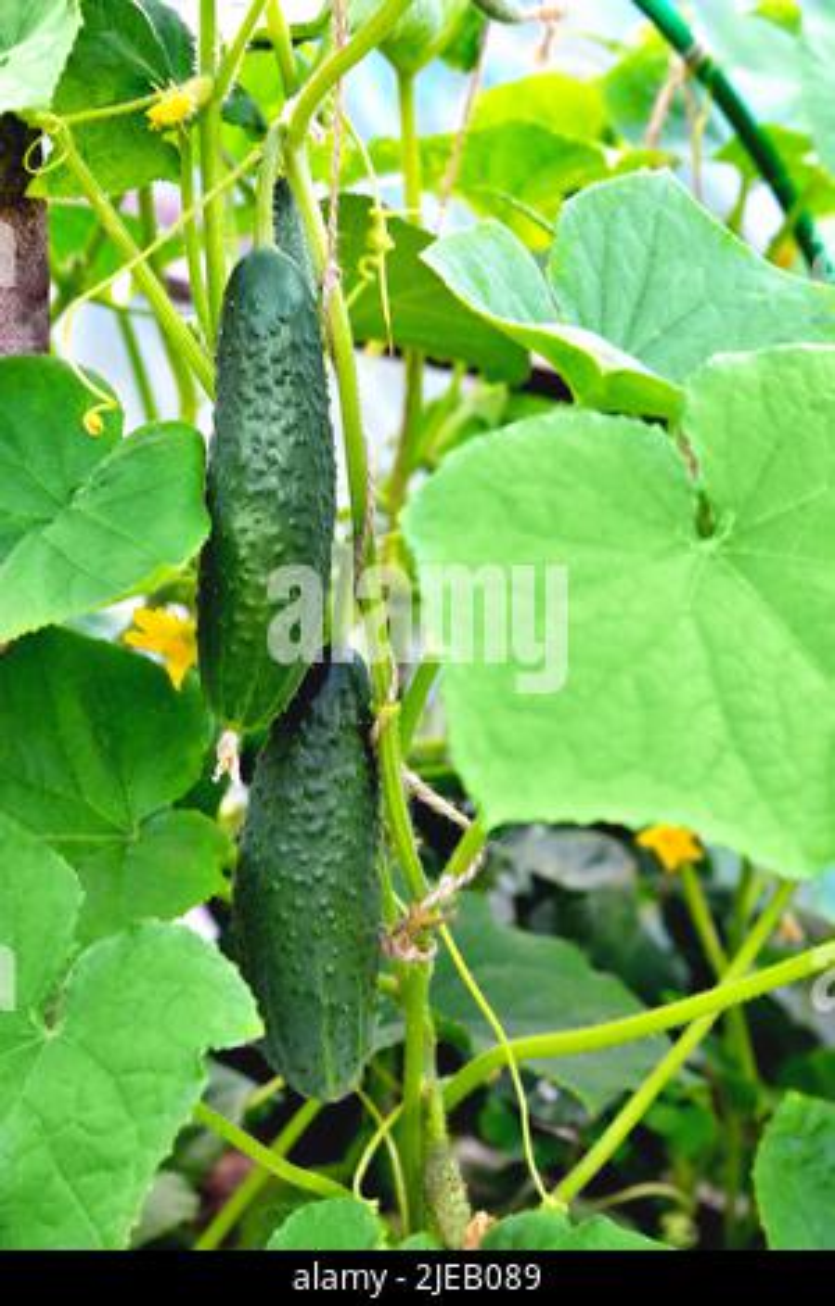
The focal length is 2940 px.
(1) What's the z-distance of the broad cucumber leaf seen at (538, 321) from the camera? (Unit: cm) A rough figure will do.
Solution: About 76cm from the camera.
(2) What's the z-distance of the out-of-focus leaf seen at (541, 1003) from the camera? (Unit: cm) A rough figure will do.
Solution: About 95cm from the camera.
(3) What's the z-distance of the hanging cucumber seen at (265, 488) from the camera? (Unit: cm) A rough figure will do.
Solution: About 71cm from the camera.
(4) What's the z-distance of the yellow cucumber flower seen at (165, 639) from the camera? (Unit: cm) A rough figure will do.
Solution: About 84cm from the camera.
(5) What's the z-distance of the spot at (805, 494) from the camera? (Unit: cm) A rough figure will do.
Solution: About 67cm from the camera.
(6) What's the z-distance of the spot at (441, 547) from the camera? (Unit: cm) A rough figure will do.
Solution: About 65cm from the camera.
